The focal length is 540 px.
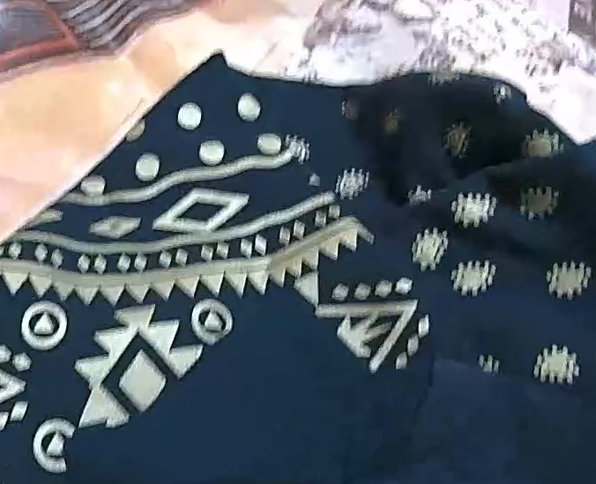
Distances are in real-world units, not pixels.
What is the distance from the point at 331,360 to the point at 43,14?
0.164m

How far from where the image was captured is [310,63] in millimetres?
204

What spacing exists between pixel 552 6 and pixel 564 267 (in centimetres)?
25.6

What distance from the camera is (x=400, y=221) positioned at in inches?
6.46

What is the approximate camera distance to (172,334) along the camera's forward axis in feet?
0.449

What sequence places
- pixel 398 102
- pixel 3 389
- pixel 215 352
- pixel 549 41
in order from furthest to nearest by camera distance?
pixel 549 41, pixel 398 102, pixel 215 352, pixel 3 389

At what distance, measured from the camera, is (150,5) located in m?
0.203

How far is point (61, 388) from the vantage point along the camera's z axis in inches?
4.72

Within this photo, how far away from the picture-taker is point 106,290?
13.9cm

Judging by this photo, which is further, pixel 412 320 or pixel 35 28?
pixel 35 28

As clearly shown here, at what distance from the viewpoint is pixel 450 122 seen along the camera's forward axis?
0.157 m

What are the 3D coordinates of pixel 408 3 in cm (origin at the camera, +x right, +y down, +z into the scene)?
(4.6, -10.0, 20.6)

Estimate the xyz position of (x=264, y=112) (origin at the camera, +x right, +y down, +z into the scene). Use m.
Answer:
(-0.011, -0.046, 0.186)

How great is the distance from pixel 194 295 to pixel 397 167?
75 mm

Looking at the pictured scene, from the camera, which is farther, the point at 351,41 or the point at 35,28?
the point at 351,41

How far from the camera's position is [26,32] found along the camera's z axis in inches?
6.76

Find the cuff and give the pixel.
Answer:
(420,451)

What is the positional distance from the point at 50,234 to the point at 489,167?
0.127 m
